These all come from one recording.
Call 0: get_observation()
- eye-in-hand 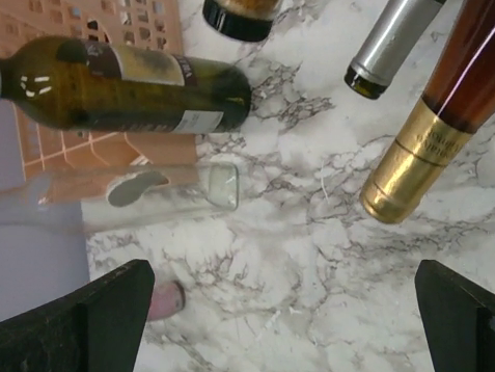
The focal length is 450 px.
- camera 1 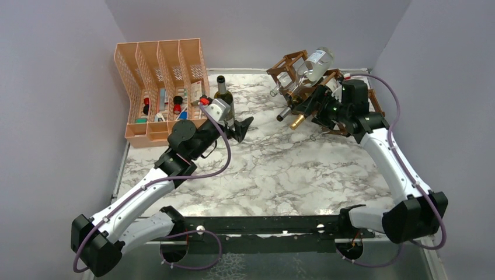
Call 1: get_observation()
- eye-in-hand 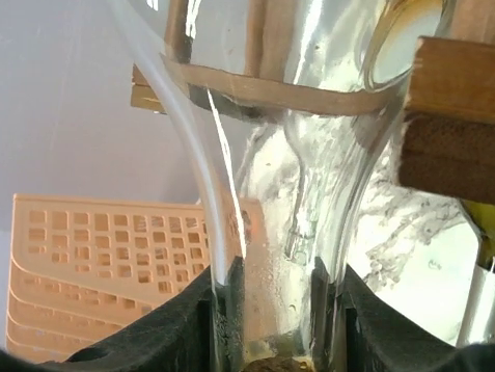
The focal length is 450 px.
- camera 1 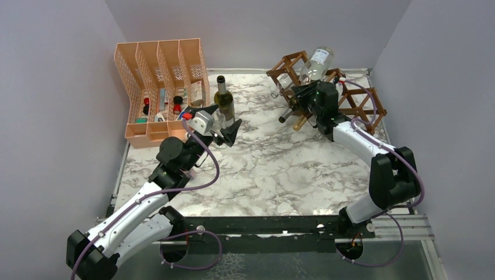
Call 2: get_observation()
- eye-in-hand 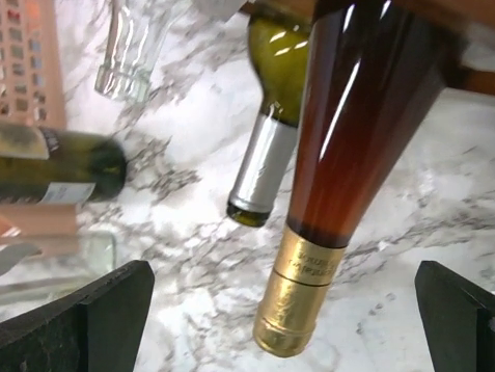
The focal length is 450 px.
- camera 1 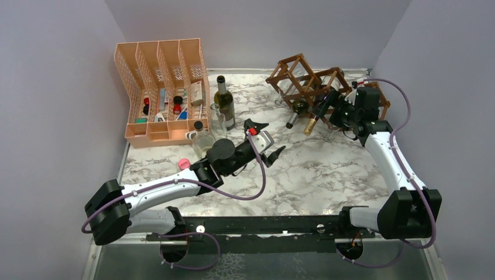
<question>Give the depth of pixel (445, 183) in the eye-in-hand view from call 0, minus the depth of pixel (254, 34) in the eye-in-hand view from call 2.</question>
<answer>65 millimetres</answer>
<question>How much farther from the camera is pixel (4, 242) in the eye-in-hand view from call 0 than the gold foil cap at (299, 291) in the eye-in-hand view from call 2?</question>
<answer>574 millimetres</answer>
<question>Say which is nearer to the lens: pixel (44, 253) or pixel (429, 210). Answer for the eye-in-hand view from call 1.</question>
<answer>pixel (429, 210)</answer>
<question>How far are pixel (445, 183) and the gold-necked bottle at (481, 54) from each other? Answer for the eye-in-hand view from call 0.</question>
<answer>176 millimetres</answer>
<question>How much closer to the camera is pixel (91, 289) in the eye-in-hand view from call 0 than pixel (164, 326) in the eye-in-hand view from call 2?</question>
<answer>341 millimetres</answer>
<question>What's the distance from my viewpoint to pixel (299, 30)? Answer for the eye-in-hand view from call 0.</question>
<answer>425 millimetres</answer>
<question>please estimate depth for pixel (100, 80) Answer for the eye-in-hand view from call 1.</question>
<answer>518 millimetres</answer>
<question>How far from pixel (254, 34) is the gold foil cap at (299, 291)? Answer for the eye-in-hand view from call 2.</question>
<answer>151 millimetres</answer>
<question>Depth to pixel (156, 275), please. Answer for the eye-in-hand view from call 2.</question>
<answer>466 millimetres</answer>
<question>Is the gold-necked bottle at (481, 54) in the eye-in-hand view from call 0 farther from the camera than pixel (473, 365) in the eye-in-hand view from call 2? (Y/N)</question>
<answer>Y</answer>
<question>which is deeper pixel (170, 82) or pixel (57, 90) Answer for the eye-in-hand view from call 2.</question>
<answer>pixel (57, 90)</answer>
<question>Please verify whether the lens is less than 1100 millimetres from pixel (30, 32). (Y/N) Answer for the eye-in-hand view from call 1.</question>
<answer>Y</answer>
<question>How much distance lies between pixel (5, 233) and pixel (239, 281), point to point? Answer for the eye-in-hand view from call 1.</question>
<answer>825 millimetres</answer>
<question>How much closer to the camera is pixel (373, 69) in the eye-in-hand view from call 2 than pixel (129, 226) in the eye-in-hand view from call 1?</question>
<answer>364 millimetres</answer>
